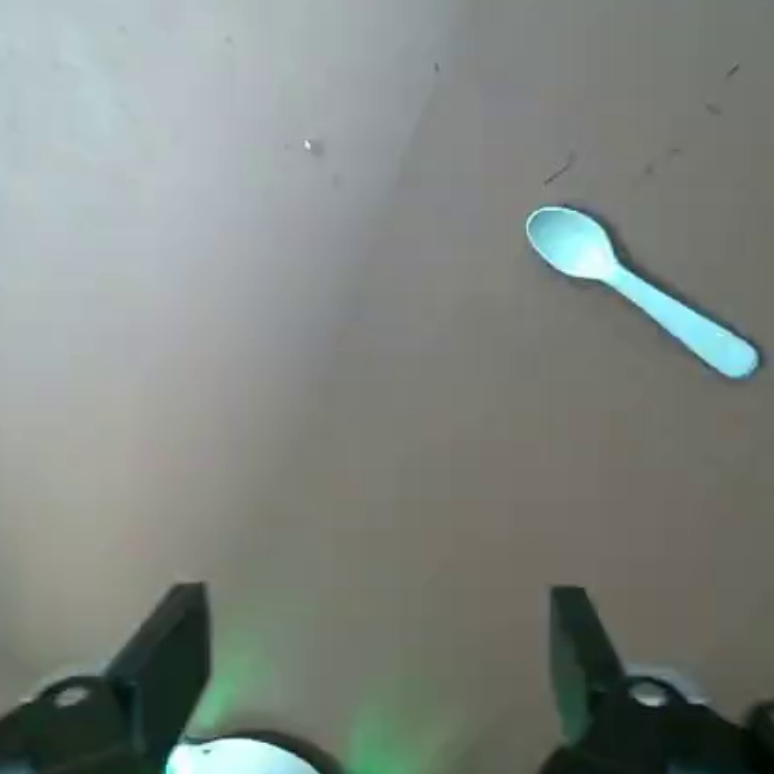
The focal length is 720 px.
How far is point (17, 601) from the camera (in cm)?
62.4
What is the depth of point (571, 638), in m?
0.120
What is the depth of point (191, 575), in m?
0.575
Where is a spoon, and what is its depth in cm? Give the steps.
Location: (571, 241)
Endpoints: (531, 216), (758, 359)
Size in pixels = √((758 − 531)² + (359 − 216)²) = 268 px
Physical size ≈ 15.6 cm
Distance = focal length × physical size / size in pixels = 720 × 15.6 / 268 = 41.9 cm
